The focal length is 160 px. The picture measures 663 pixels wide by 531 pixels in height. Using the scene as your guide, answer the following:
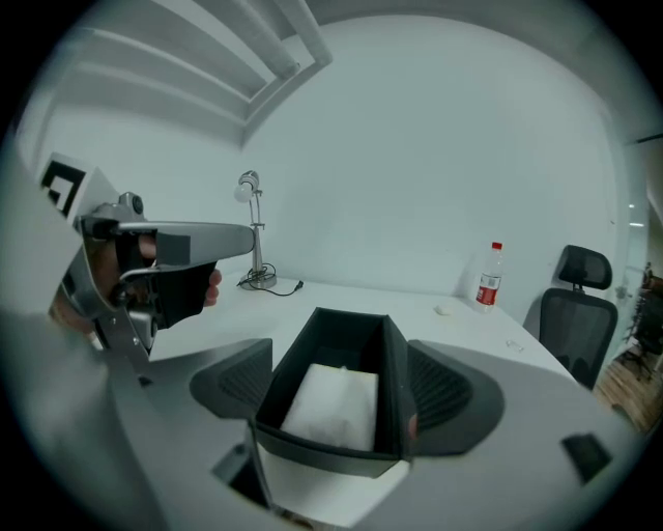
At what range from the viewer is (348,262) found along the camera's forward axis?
2.077 ft

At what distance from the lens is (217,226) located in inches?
3.68

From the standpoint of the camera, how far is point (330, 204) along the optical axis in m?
0.611

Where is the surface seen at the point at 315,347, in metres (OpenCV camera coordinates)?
(-0.038, 0.159, 0.274)

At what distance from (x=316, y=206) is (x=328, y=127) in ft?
1.191

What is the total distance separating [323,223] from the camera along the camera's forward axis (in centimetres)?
63.5

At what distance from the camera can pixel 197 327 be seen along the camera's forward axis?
1.018 ft

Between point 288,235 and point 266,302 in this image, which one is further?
point 288,235

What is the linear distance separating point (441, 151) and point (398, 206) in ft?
0.921

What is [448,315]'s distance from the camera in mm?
404

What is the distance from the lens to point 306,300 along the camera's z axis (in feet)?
1.670

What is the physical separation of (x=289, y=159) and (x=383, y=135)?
423 millimetres

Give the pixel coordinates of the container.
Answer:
[394,357]

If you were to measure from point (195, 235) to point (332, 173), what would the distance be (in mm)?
617

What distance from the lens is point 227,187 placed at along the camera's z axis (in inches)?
27.45

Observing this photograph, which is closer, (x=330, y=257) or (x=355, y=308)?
(x=355, y=308)

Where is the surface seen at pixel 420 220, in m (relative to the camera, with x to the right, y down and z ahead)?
(0.309, -0.159, 0.522)

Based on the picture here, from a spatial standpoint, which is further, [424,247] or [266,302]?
[424,247]

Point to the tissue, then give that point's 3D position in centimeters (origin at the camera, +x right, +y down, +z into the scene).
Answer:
[332,403], at (-0.4, 15.3, 13.7)
